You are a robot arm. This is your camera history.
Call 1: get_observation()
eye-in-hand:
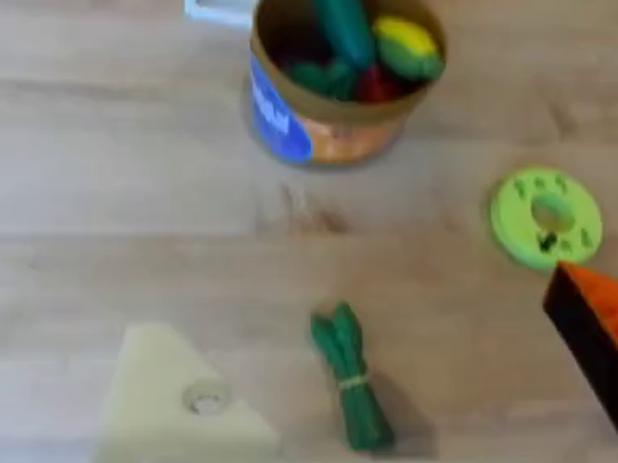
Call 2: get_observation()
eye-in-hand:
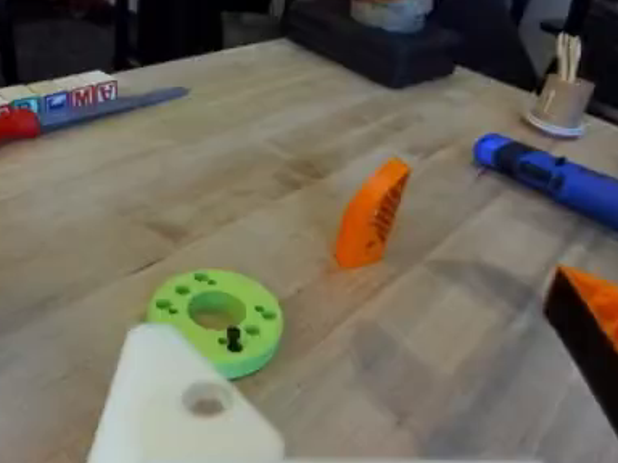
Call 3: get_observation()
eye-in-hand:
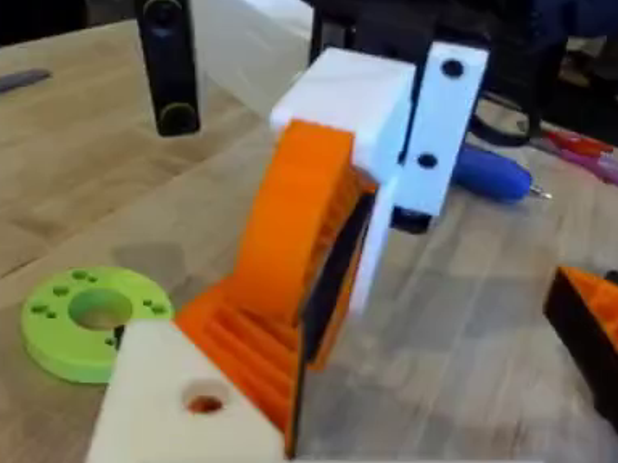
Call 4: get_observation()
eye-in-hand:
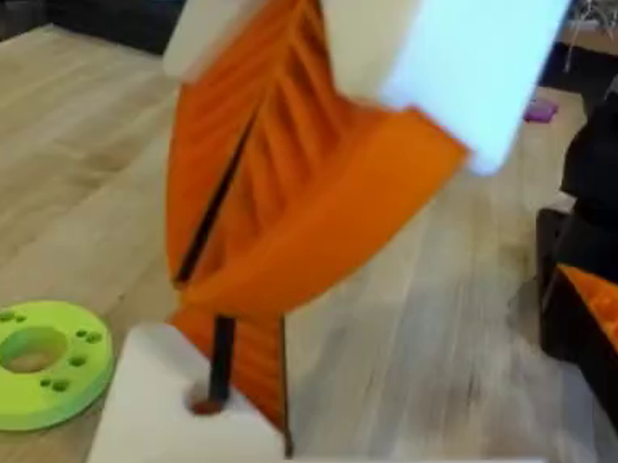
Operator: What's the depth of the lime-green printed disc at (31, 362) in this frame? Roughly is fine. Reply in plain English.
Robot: The scene depth at the lime-green printed disc at (31, 362) is 34 cm.
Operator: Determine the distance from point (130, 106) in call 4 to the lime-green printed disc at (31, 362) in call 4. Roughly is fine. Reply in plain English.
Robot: A string stretched from point (130, 106) in call 4 to the lime-green printed disc at (31, 362) in call 4 would measure 39 cm.
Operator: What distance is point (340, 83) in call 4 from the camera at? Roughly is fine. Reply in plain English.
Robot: The estimated depth of point (340, 83) in call 4 from the camera is 11 cm.
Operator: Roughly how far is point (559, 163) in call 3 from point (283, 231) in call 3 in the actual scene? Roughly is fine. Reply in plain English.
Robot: The estimated distance from point (283, 231) in call 3 to point (559, 163) in call 3 is 73 cm.
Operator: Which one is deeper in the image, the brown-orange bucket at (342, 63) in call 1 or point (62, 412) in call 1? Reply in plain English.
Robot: Of point (62, 412) in call 1 and the brown-orange bucket at (342, 63) in call 1, the more remote from the camera is the brown-orange bucket at (342, 63) in call 1.
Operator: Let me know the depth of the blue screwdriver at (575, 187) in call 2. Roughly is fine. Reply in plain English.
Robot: The blue screwdriver at (575, 187) in call 2 is at a depth of 61 cm.
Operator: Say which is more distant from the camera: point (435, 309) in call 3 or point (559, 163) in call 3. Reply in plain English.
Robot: Comparing how far point (435, 309) in call 3 and point (559, 163) in call 3 are from the camera, the farther is point (559, 163) in call 3.
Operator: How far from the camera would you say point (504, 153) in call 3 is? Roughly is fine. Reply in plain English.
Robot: From the look of it, point (504, 153) in call 3 is 77 cm from the camera.
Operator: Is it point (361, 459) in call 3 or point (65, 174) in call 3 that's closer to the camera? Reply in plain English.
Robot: Of point (361, 459) in call 3 and point (65, 174) in call 3, the lower depth value goes to point (361, 459) in call 3.
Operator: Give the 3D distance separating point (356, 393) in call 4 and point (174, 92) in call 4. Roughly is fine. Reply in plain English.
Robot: distance from point (356, 393) in call 4 to point (174, 92) in call 4 is roughly 48 cm
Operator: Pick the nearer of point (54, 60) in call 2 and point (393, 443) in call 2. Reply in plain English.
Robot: Looking at point (54, 60) in call 2 and point (393, 443) in call 2, the camera sits closer to point (393, 443) in call 2.
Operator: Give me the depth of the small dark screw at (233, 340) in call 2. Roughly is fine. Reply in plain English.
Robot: Seen from the camera, the small dark screw at (233, 340) in call 2 lies at a depth of 35 cm.
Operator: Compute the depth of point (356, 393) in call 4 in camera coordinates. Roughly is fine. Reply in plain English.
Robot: The distance between the lens and point (356, 393) in call 4 is 36 cm.
